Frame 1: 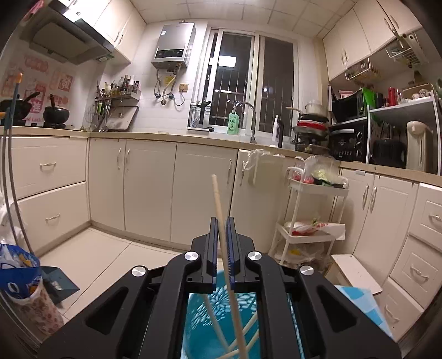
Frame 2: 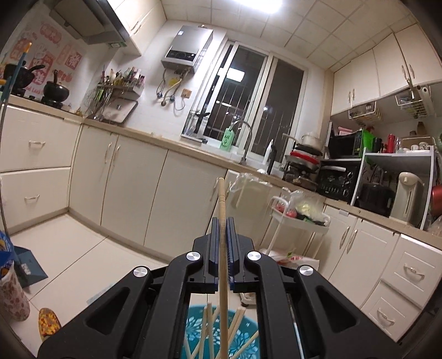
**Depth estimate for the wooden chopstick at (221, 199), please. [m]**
~0.15 m

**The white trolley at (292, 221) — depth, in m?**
~0.77 m

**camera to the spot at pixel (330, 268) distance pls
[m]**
~0.76 m

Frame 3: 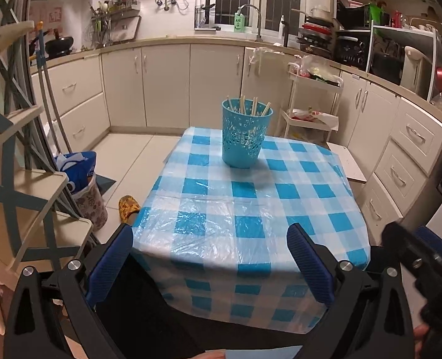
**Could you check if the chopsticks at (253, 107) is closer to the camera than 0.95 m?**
yes

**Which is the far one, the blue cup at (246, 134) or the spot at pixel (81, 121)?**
the spot at pixel (81, 121)

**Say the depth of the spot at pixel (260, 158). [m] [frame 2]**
~1.63 m

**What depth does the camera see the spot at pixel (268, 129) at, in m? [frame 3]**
~1.40 m

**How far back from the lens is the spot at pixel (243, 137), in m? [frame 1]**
~1.54 m

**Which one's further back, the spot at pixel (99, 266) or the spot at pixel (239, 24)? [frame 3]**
the spot at pixel (239, 24)

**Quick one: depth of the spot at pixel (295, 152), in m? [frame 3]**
~0.61 m

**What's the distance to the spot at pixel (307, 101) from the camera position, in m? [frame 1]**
~1.48 m

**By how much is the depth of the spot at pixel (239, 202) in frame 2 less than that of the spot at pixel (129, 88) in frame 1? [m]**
0.43 m

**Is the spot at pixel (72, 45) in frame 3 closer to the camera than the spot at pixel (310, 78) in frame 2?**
yes

